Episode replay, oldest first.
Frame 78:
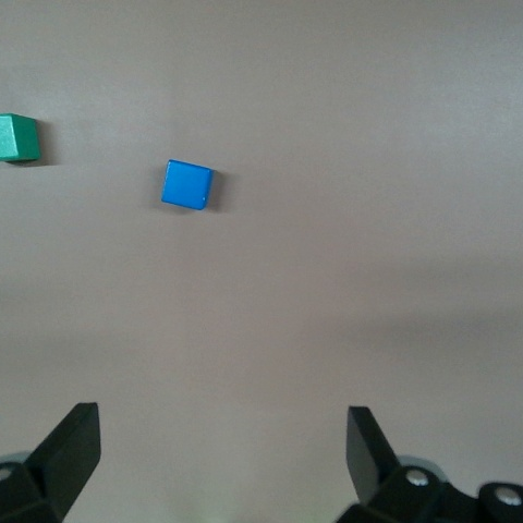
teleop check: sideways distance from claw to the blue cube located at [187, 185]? 6.5 centimetres left.
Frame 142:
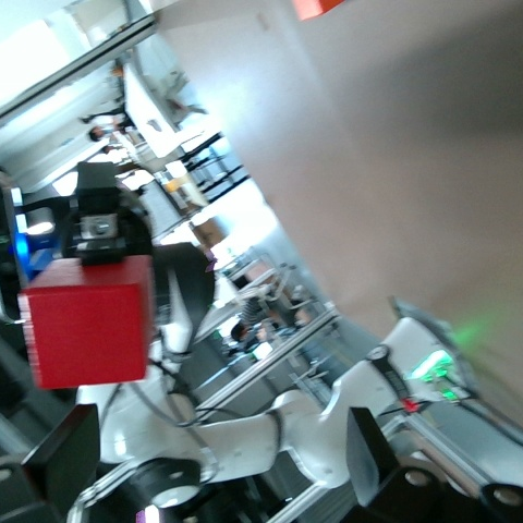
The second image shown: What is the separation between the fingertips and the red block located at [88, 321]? 6.5 centimetres.
